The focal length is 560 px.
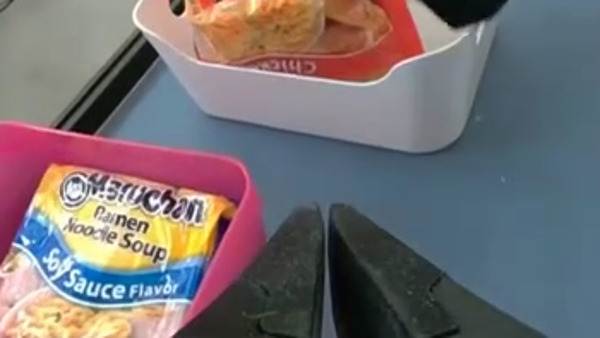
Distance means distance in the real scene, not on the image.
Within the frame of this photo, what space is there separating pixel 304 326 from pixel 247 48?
0.767 feet

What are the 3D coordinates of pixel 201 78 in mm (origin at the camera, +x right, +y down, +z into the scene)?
(-59, -54, 325)

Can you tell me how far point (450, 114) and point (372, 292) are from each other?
0.228 m

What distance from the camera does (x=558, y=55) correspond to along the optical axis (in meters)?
0.326

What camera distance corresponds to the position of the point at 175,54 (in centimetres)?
31.3

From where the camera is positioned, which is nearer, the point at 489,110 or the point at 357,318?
the point at 357,318

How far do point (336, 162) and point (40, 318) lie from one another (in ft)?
0.565

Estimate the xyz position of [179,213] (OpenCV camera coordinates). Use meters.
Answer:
(-0.059, 0.021, 0.270)

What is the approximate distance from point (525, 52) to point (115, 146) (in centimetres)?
24.2

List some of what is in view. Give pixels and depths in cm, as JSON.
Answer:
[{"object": "white bin", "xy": [330, 107], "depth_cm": 30.1}, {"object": "yellow-and-blue packet", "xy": [112, 254], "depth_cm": 26.9}]

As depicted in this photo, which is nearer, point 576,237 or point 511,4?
point 576,237

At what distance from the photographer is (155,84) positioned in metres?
0.401

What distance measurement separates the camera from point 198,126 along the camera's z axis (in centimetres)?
36.6

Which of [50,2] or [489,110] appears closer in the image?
[489,110]

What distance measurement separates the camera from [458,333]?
62mm

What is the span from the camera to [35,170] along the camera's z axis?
323mm

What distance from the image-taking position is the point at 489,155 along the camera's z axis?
297mm

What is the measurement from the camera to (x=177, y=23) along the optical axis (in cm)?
32.7
